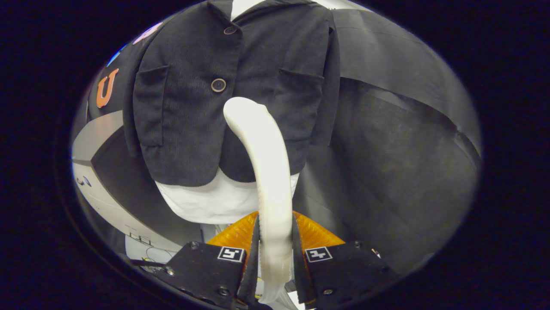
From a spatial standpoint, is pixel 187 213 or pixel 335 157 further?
pixel 335 157

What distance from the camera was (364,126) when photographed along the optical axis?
0.393m

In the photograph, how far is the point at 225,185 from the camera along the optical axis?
245 mm

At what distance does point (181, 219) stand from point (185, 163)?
0.615 metres

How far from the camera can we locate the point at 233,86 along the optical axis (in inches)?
6.30

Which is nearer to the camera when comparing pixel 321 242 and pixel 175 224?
pixel 321 242

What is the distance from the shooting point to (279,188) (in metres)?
0.112

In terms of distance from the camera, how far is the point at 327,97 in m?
0.261

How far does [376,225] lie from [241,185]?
0.566 meters

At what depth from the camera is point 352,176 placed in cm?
49.1

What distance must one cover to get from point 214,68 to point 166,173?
0.215m

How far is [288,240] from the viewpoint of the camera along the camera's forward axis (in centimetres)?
9.3

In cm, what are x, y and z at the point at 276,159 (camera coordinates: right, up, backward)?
(-0.2, -0.2, -11.7)

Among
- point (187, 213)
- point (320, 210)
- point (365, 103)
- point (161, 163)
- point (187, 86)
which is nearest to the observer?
point (187, 86)

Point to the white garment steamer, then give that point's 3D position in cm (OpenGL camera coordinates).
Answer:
(266,181), at (-1.0, -2.2, -11.2)

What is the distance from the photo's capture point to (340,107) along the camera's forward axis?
45.7 centimetres

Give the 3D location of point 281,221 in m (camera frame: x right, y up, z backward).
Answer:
(0.002, -0.059, -0.102)

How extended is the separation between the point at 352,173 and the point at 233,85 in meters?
0.518

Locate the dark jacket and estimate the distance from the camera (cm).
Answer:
[189, 112], 15.5 cm
